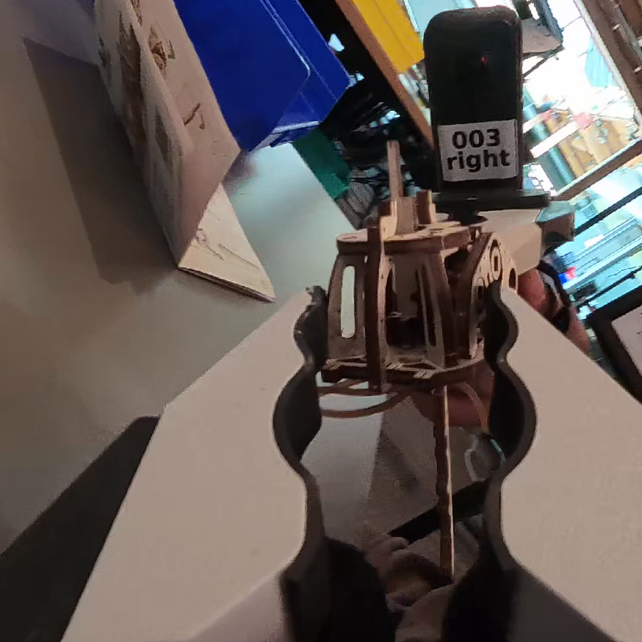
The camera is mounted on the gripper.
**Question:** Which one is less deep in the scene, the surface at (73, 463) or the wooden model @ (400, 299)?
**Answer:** The closer one is the wooden model @ (400, 299).

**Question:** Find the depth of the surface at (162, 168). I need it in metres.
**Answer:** It's 0.319 m away.

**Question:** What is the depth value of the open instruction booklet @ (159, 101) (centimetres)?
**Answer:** 29.9 cm or so.

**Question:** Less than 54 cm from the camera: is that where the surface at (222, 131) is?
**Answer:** Yes.

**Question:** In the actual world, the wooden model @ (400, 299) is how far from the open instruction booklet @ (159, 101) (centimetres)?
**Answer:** The distance is about 20.3 cm.

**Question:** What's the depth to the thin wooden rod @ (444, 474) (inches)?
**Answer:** Close to 6.4 in.

